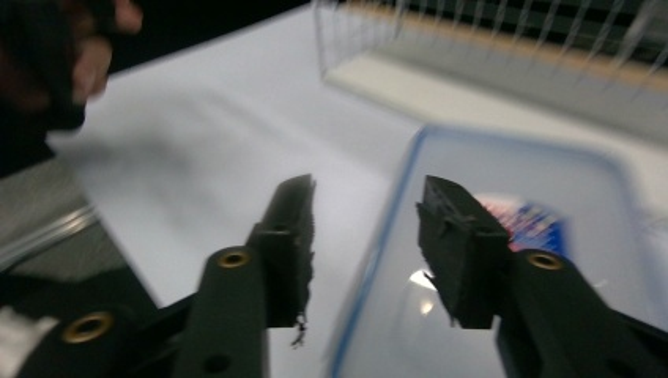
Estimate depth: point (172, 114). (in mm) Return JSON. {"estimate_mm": 392}
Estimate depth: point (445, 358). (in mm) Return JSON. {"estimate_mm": 193}
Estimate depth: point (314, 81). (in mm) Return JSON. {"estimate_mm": 433}
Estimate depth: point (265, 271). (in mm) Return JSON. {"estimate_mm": 73}
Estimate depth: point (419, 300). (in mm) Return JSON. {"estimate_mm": 218}
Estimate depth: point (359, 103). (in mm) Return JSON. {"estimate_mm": 392}
